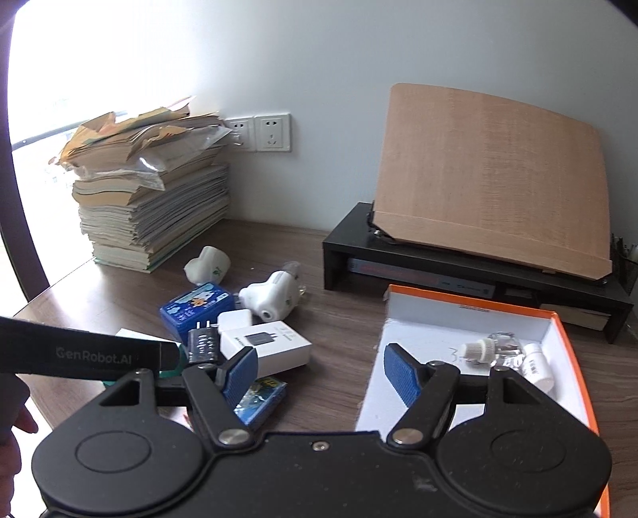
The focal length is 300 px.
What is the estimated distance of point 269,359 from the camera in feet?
0.89

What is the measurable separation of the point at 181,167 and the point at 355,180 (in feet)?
1.15

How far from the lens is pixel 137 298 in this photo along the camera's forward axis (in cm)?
41.7

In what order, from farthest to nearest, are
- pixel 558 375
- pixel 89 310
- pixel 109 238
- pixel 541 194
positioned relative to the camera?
pixel 109 238 → pixel 89 310 → pixel 541 194 → pixel 558 375

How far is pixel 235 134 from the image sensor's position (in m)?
0.59

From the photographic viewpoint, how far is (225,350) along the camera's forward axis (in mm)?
290

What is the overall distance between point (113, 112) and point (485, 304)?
0.58 metres

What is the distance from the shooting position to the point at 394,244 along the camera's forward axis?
38.8 centimetres

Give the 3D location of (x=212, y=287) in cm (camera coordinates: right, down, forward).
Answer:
(-14.8, 1.1, 38.7)

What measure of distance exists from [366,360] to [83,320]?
0.43m

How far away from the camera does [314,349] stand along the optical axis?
33.4 cm

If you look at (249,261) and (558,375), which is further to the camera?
(249,261)

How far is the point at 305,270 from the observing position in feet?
1.59

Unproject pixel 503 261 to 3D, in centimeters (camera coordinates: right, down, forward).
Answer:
(24.4, -2.4, 34.4)

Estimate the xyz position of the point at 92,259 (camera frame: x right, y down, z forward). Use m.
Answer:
(-0.535, -0.047, 0.542)

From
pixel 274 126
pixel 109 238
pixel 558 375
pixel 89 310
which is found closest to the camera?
pixel 558 375

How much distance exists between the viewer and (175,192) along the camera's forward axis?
0.50 metres

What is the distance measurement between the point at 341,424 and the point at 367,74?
1.795 feet

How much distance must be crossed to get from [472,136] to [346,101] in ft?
0.81

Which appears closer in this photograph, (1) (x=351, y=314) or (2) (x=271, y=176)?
(1) (x=351, y=314)

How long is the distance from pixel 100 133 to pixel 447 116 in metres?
0.55

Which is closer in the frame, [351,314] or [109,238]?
[351,314]

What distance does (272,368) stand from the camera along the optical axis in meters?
0.28
